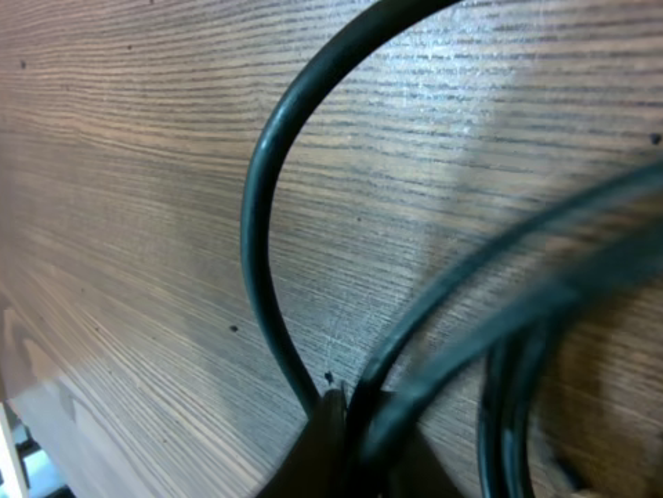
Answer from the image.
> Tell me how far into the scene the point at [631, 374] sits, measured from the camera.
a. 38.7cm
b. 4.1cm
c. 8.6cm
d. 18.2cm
c
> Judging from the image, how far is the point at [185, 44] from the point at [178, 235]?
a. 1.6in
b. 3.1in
b
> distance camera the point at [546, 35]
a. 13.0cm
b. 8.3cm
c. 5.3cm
b
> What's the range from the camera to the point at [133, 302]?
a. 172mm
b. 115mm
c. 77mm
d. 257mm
d
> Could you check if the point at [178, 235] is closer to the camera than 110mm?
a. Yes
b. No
b
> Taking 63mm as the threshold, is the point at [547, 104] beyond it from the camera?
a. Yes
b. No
a
